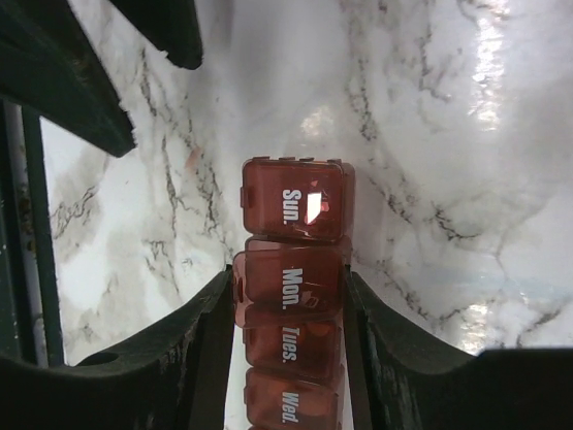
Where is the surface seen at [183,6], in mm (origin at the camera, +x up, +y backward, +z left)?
(65, -129, 32)

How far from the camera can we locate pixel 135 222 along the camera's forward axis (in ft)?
0.675

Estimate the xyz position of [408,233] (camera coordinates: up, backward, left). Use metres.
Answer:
(-0.008, -0.160, -0.049)

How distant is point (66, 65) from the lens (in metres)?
0.096

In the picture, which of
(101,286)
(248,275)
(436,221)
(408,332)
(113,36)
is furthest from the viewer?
(101,286)

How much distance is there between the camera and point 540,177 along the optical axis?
14.1 centimetres

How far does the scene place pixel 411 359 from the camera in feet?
0.231

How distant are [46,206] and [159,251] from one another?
0.078 meters

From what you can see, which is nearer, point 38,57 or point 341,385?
point 38,57

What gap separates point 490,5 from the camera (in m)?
0.139

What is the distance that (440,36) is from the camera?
0.146 m

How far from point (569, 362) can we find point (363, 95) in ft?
0.459

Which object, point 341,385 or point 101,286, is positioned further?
point 101,286

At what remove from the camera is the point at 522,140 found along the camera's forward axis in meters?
0.141

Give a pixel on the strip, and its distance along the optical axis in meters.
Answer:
(291,278), 0.137 meters

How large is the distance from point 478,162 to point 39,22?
0.451ft

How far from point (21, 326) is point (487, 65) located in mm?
286

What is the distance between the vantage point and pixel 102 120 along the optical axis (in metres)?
0.112
